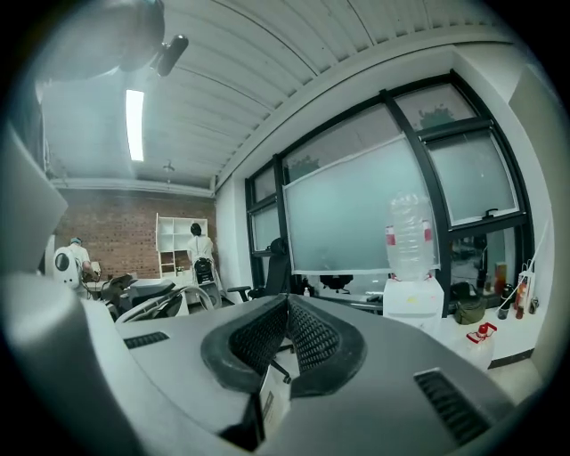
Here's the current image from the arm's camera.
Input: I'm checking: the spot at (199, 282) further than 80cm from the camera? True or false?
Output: True.
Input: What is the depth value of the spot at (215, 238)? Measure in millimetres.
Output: About 2932mm.
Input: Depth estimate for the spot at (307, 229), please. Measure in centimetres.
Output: About 169cm.
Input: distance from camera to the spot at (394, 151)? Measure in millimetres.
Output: About 995mm.
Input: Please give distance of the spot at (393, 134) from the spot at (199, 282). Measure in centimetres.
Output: About 296cm.
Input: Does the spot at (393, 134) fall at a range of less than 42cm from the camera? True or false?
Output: False.
